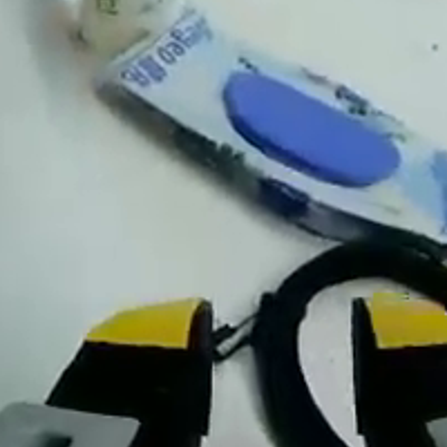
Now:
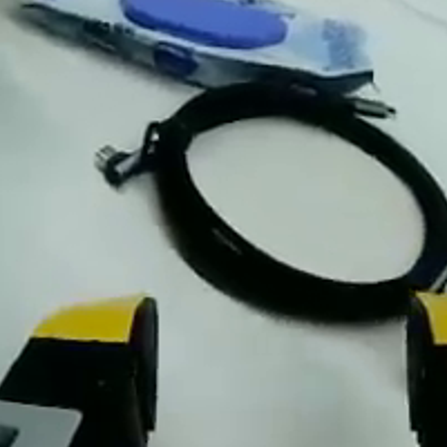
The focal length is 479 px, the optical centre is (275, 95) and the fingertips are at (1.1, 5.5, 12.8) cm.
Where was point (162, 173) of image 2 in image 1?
[268, 357]
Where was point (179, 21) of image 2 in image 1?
[292, 144]
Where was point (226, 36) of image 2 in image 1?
[339, 172]
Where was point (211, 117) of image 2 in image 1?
[321, 278]
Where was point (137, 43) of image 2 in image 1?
[244, 170]
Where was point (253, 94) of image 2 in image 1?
[366, 251]
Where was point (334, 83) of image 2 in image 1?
out of view
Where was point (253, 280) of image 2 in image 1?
out of view
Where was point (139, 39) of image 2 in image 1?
[248, 168]
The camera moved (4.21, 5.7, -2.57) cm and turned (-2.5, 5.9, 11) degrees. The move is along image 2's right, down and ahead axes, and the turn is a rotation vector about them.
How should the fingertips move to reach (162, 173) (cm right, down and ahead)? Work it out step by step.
Match in image 1: (268, 357)
Lens distortion: too large to triangulate
Estimated depth ~ 18.0 cm
Right of the camera ~ -4.4 cm
Down from the camera ~ 3.0 cm
Offset = (right, down, depth) - fingertips = (-4.4, 3.0, 18.0) - (1.1, 5.5, 12.8) = (-5.5, -2.5, 5.2) cm
Between the fingers? no
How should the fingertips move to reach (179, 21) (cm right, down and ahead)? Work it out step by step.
Match in image 1: (292, 144)
Lens distortion: small
Without the rotation = (292, 144) rotated by (2.5, -5.9, -11) degrees = (250, 124)
Parallax in y = 124 - 21 = 103 px
Pixels from centre = 124 - 95 = 29 px
Depth = (focal length * move down - pixels from centre * move ahead) / parallax = (479 * 5.7 - 29 * (-2.57)) / 103 = (2730.3 - (-74.53)) / 103 = 2804.83 / 103 = 27.2 cm
Right of the camera = (x - centre x) * depth / focal length = (179 - 275) * 27.2 / 479 = -5.5 cm
Down from the camera = (y - centre y) * depth / focal length = (21 - 95) * 27.2 / 479 = -4.2 cm
Offset = (right, down, depth) - fingertips = (-5.5, -4.2, 27.2) - (1.1, 5.5, 12.8) = (-6.6, -9.7, 14.4) cm
Between the fingers? no
